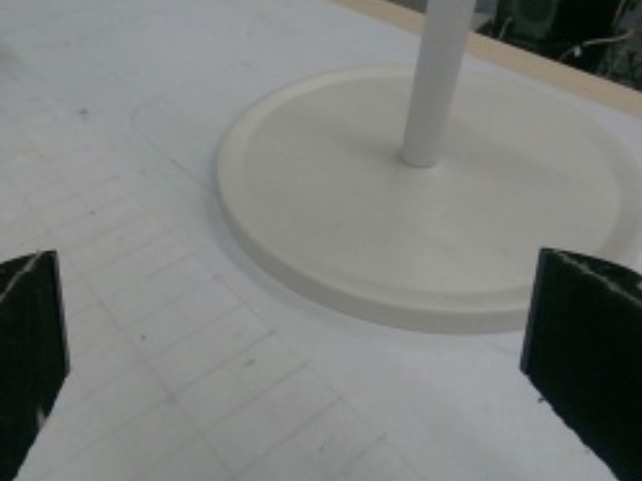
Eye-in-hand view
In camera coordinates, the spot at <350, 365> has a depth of 21.3 centimeters.
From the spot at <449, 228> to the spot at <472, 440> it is 9.7 centimeters.
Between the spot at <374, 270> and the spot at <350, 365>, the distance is 4.3 centimeters.
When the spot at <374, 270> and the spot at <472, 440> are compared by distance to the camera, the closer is the spot at <472, 440>.
